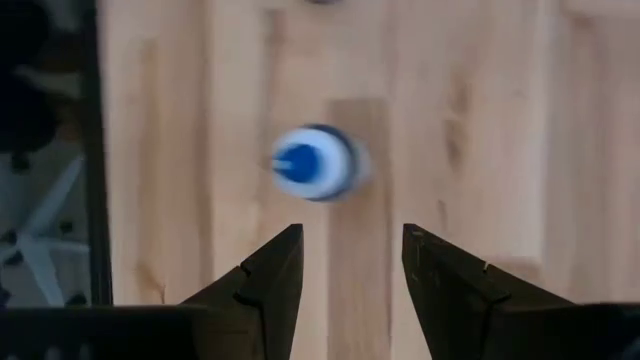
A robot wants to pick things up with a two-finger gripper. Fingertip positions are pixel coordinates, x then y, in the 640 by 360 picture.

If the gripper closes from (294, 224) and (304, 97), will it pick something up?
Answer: Yes

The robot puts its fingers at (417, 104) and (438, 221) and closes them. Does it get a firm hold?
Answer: No

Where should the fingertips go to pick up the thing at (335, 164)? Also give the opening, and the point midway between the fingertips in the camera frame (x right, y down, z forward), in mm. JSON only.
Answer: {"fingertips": [[321, 107], [327, 219]], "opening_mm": 52, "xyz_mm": [0, -8, 151]}

